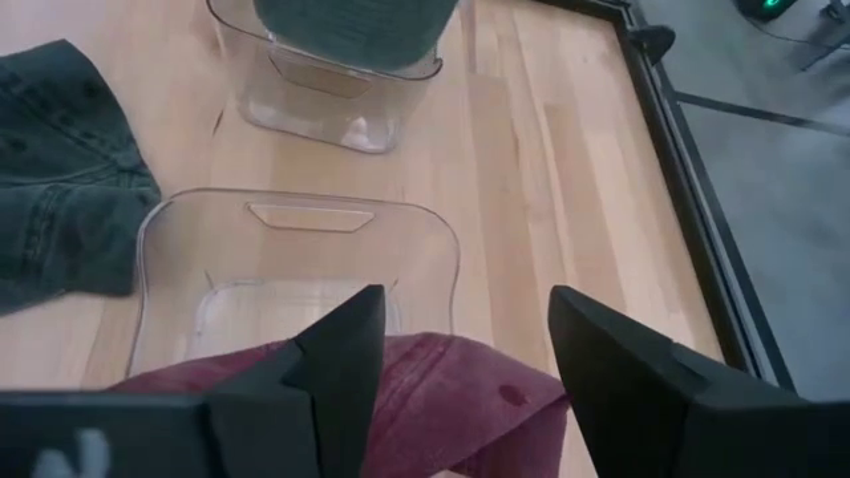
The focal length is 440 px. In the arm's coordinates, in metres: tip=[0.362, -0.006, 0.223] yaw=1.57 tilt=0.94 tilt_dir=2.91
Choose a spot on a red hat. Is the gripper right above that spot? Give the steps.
Red hat: at (438, 397)
Going straight down, the gripper lands at: (416, 360)
Offset right in the image ≈ 0.006 m
Offset up in the image ≈ -0.013 m
Image right, in the arm's axes = (cos(yaw), sin(yaw)) = (cos(1.57), sin(1.57)) = (0.001, 1.000)
Image up, in the arm's axes = (-sin(yaw), cos(yaw)) = (-1.000, 0.001)
Move = offset right * image right + offset up * image up = 0.006 * (0.001, 1.000) + (-0.013) * (-1.000, 0.001) = (0.013, 0.006) m
Goal = tip + move = (0.362, -0.006) + (0.013, 0.006) = (0.375, 0.000) m
Distance to move = sqrt(0.013^2 + 0.006^2) = 0.014 m
Lined up (within 0.02 m)? 0.014 < 0.02, so yes
